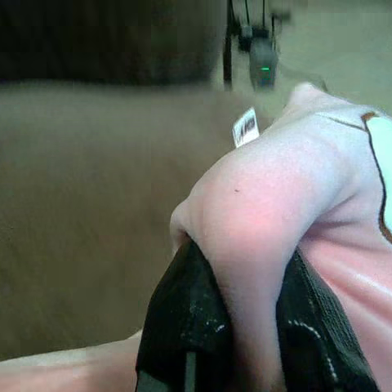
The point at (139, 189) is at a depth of 11 inches.
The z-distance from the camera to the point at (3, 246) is 9 inches.
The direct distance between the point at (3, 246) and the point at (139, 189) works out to 4 inches.
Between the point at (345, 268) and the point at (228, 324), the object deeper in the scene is the point at (345, 268).
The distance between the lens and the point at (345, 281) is 4 inches.
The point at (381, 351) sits 4 inches from the camera.
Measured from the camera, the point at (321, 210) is 3 inches away.
